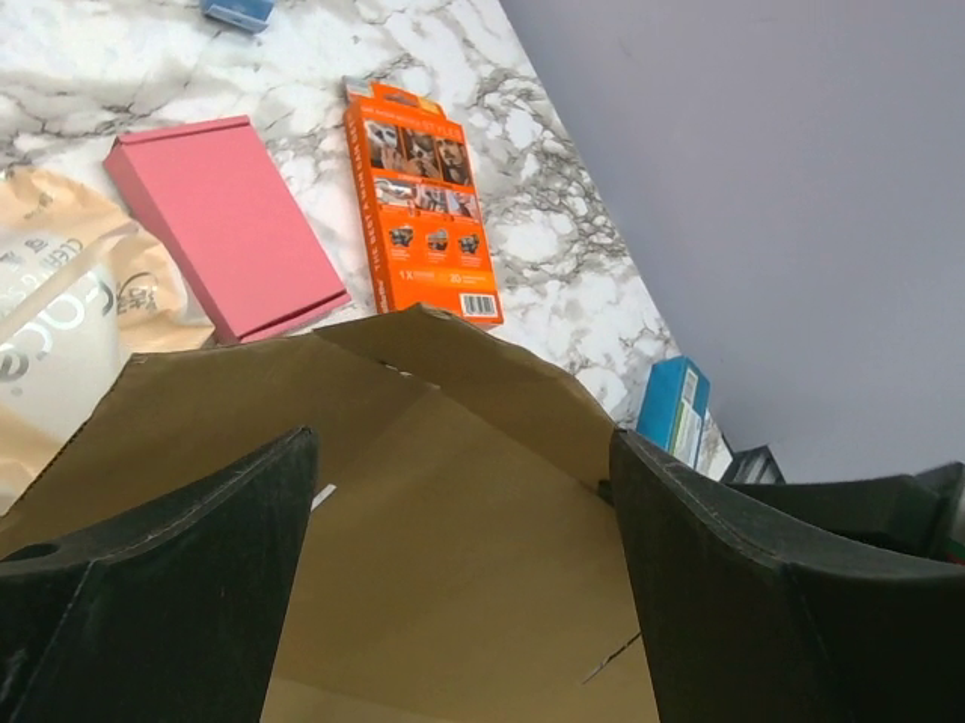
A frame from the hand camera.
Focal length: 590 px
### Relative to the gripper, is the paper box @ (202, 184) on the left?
yes

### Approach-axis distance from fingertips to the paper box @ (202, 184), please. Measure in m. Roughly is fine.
0.21

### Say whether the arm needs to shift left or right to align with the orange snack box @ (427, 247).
left

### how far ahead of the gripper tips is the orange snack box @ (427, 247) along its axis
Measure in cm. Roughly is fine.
26

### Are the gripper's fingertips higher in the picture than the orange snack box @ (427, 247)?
no

